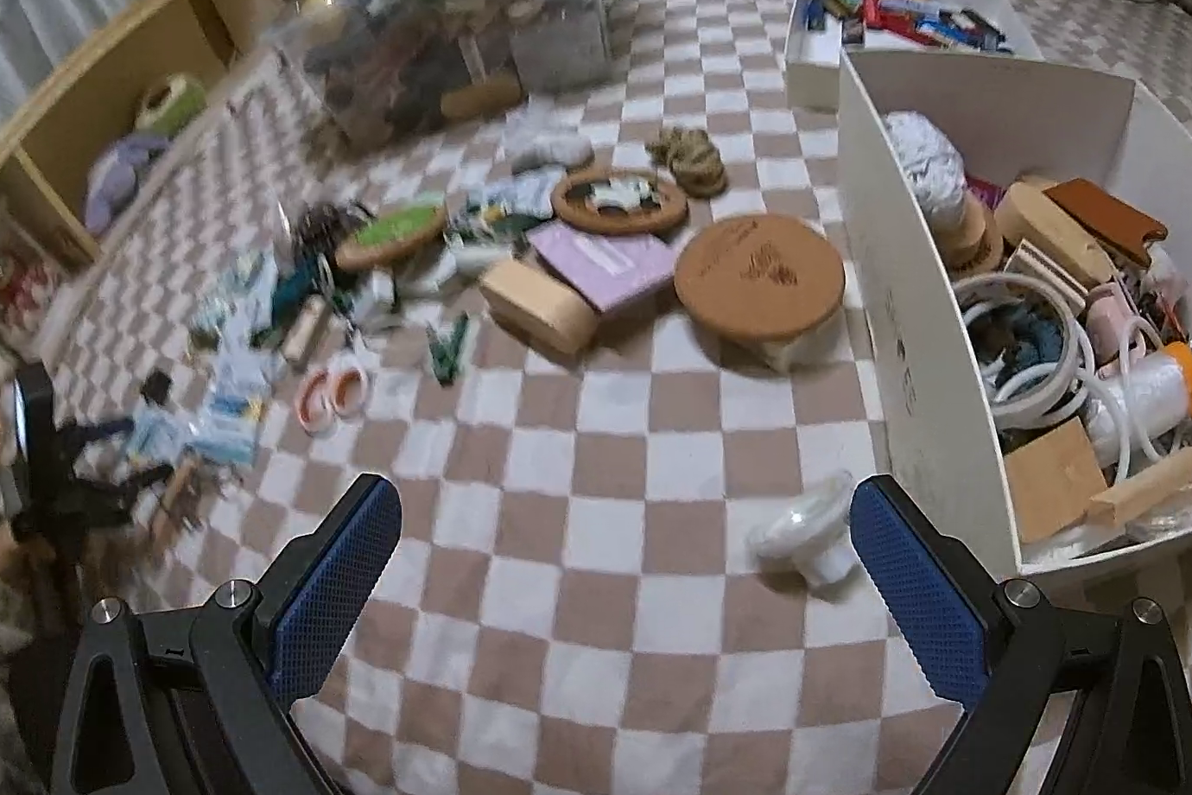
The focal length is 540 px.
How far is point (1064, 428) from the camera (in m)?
0.18
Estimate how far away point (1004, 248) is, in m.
0.28
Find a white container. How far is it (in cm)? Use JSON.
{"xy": [898, 284], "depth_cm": 23.3}
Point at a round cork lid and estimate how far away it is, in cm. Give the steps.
Location: (758, 270)
Opposite edges: (675, 278), (844, 278)
Span in the image = 844 − 675 = 169 px
Physical span ≈ 9.5 cm
Distance = focal length × physical span / span in the image = 540 × 9.5 / 169 = 30.4 cm
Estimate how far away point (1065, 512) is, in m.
0.16
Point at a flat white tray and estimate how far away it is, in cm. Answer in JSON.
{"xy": [821, 50], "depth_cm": 48.8}
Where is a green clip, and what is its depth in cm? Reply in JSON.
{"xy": [450, 347], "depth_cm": 33.4}
